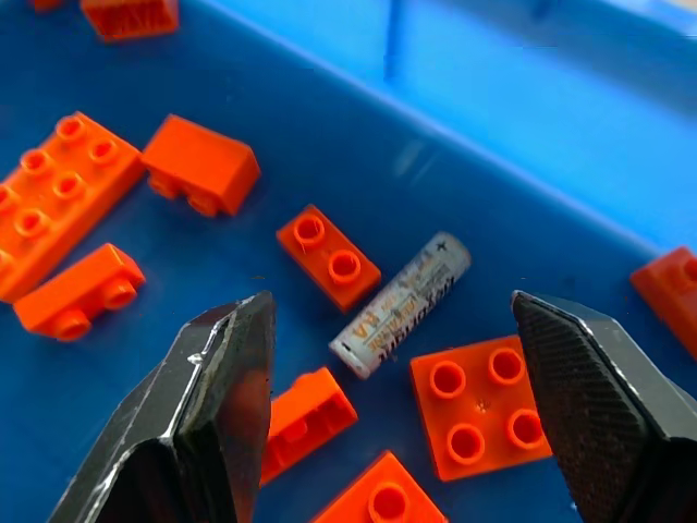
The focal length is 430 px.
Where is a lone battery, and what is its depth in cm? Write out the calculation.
Position in the image: (400, 304)
Edges: (346, 363), (461, 244)
Size in the image = √((461 − 346)² + (363 − 244)²) = 165 px
Actual size ≈ 4.9 cm
Distance from the camera = focal length × actual size / size in the image = 430 × 4.9 / 165 = 12.8 cm
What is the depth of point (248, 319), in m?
0.081
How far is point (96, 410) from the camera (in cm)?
12.0
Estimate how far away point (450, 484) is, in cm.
11.1
